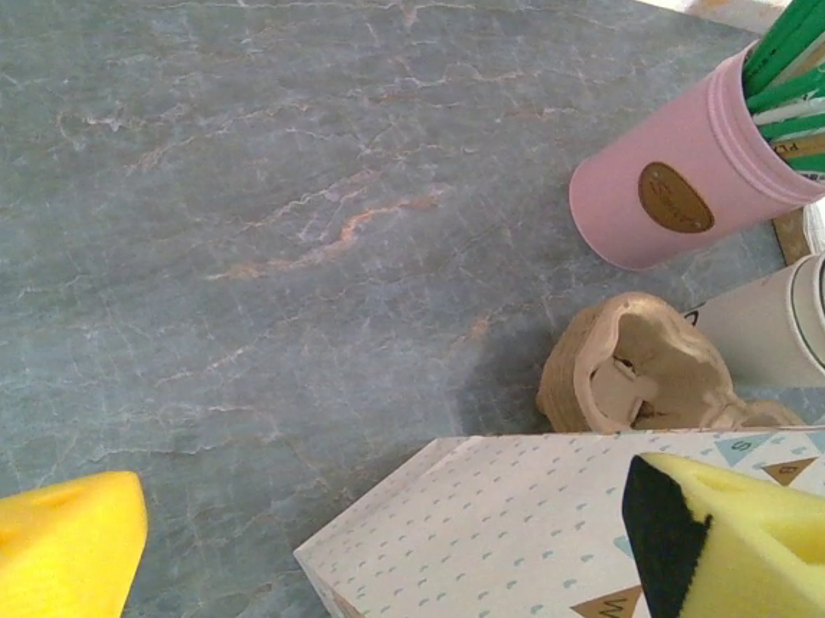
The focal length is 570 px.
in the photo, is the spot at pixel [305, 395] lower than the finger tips No.
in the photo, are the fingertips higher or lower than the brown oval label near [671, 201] Lower.
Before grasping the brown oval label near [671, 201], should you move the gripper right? Yes.
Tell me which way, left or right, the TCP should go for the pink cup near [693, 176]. Right.
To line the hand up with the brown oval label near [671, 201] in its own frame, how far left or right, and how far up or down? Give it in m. 0.192m right and 0.048m down.
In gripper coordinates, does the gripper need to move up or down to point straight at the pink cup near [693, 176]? Down.
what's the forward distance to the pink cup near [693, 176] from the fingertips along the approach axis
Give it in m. 0.279m.
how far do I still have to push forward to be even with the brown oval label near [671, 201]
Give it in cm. 29.2cm.
